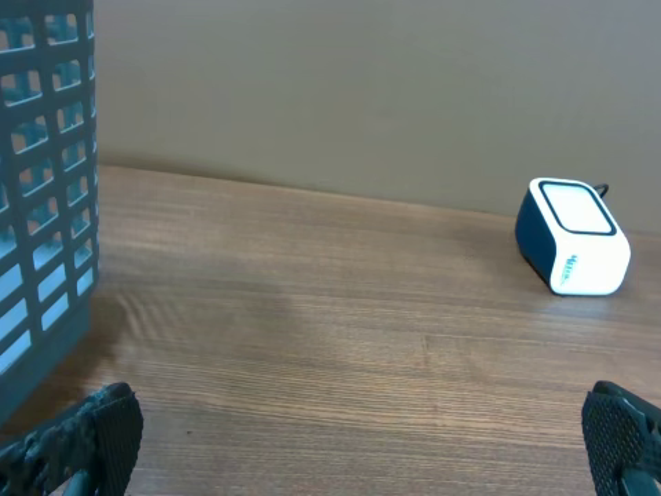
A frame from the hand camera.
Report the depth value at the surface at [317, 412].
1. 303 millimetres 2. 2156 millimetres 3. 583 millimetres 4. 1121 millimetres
1
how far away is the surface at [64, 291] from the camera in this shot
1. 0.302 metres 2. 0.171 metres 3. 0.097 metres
1
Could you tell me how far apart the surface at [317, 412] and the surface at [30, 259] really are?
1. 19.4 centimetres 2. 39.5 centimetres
1
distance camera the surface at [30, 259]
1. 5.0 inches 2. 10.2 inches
2
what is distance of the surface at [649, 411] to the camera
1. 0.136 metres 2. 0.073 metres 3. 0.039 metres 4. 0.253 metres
2
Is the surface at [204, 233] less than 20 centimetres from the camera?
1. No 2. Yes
1
